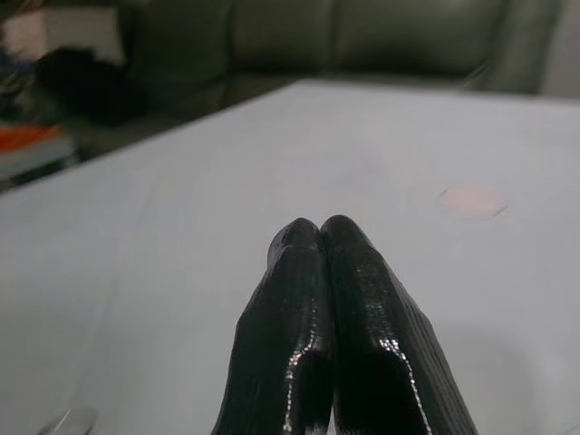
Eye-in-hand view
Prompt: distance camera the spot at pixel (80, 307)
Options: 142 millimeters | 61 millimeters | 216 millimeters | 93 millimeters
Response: 216 millimeters

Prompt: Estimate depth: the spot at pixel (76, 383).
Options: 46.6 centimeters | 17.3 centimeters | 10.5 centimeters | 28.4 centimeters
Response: 17.3 centimeters

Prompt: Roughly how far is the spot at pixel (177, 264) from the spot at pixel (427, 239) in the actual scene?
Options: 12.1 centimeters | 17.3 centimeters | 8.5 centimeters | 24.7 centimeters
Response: 17.3 centimeters

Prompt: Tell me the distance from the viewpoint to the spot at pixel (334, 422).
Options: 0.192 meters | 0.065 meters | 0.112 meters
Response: 0.065 meters

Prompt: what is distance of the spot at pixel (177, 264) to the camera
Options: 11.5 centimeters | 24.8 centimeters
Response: 24.8 centimeters

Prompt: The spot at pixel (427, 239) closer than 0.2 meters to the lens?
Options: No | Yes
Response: No

